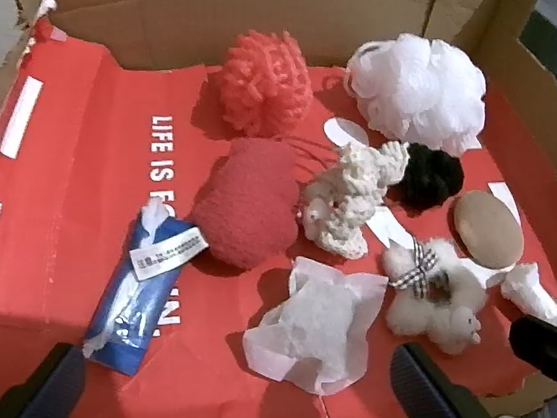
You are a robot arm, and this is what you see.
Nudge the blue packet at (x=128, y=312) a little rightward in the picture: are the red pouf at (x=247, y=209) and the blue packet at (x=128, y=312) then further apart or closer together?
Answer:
closer together
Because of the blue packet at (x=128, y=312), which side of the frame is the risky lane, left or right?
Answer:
left
